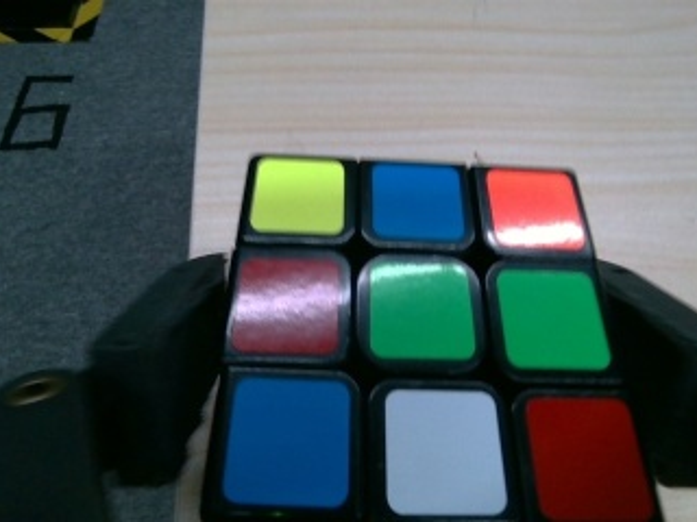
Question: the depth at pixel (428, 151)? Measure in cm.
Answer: 15.7 cm

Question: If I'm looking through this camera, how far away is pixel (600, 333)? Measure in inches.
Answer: 2.3 in

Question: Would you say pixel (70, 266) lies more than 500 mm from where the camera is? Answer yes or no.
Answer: yes

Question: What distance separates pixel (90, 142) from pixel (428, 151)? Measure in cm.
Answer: 98.0 cm

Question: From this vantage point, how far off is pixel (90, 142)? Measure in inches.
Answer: 37.3 in

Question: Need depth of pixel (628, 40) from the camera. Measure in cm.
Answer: 19.2 cm

